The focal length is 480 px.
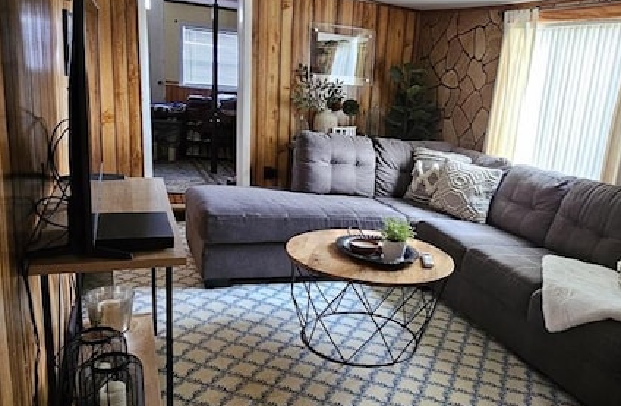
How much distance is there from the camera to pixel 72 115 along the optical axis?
1.16 m

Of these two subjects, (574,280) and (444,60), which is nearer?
(574,280)

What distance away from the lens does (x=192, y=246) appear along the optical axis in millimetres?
3468

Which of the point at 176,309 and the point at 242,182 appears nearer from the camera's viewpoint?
the point at 176,309

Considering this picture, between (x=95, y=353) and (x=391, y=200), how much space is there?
2826 mm

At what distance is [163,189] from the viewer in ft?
6.49

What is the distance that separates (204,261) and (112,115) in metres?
1.65

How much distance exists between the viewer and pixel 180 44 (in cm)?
787

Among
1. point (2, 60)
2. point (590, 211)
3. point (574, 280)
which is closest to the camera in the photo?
point (2, 60)

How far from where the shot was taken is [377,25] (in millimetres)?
4907

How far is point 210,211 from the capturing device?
10.0 ft

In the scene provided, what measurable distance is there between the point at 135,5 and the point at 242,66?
3.37ft

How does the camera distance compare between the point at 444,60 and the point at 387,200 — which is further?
the point at 444,60

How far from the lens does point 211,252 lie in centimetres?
310

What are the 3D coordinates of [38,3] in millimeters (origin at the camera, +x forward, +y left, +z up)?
(1647, 966, 707)

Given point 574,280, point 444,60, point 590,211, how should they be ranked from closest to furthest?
point 574,280 < point 590,211 < point 444,60

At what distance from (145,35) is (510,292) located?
10.8ft

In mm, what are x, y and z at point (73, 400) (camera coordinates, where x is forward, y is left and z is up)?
(1666, 852, -711)

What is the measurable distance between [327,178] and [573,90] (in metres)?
1.96

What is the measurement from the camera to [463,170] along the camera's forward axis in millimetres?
3759

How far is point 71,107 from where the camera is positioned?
1.15 metres

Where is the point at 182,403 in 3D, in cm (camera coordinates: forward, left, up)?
(201, 55, -86)

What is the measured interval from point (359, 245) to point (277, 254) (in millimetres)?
902
